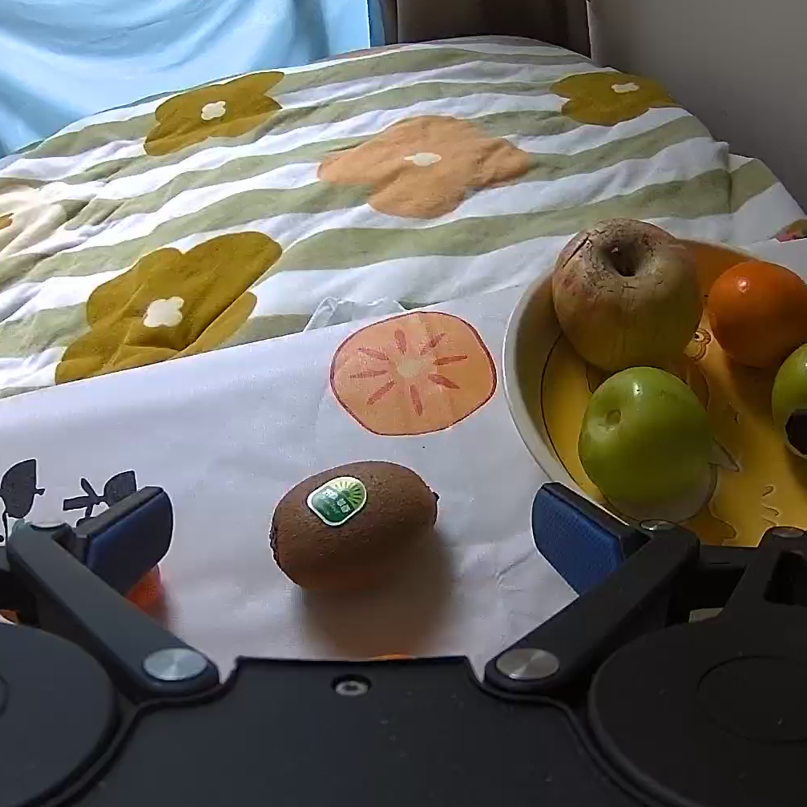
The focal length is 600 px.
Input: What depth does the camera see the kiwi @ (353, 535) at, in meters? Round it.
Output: About 0.21 meters
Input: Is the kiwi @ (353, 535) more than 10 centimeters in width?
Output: No
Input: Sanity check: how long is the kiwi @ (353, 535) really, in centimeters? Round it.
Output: About 6 centimeters
